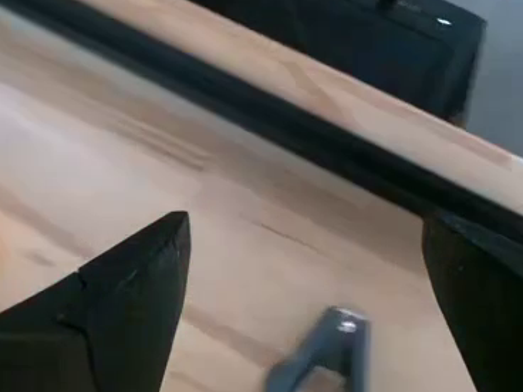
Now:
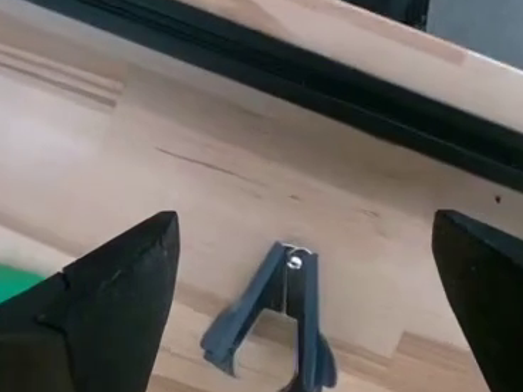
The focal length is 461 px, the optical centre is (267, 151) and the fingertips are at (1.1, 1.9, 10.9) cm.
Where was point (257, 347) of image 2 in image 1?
out of view
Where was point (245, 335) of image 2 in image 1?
[297, 389]
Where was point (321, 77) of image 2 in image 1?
[379, 163]
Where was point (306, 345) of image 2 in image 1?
out of view
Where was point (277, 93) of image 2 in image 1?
[341, 173]
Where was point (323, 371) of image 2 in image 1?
out of view
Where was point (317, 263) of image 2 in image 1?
[368, 330]
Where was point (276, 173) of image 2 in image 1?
[336, 245]
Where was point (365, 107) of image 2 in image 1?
[418, 194]
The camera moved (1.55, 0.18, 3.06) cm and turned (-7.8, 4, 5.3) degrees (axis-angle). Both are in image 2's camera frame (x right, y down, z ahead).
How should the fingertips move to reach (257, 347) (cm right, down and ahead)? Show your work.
In image 1: out of view, so can't triangulate
Depth ≈ 19.3 cm
Right of the camera = (x - centre x) * depth / focal length = (257 - 267) * 19.3 / 461 = -0.4 cm
Down from the camera = (y - centre y) * depth / focal length = (347 - 151) * 19.3 / 461 = 8.2 cm
Offset = (right, down, depth) - fingertips = (-0.4, 8.2, 19.3) - (1.1, 1.9, 10.9) = (-1.5, 6.3, 8.4) cm
Between the fingers? no
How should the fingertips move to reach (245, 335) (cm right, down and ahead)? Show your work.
In image 1: (297, 389)
Lens distortion: small
Without the rotation = (297, 389) rotated by (7.8, -4, -5.3) degrees = (282, 312)
Parallax in x = 282 - 245 = 37 px
Pixels from centre = 282 - 267 = 15 px
Depth = (focal length * move right - pixels from centre * move ahead) / parallax = (461 * 1.55 - 15 * 3.06) / 37 = (714.55 - 45.9) / 37 = 668.65 / 37 = 18.1 cm
Right of the camera = (x - centre x) * depth / focal length = (245 - 267) * 18.1 / 461 = -0.9 cm
Down from the camera = (y - centre y) * depth / focal length = (335 - 151) * 18.1 / 461 = 7.2 cm
Offset = (right, down, depth) - fingertips = (-0.9, 7.2, 18.1) - (1.1, 1.9, 10.9) = (-2.0, 5.3, 7.2) cm
Between the fingers? no
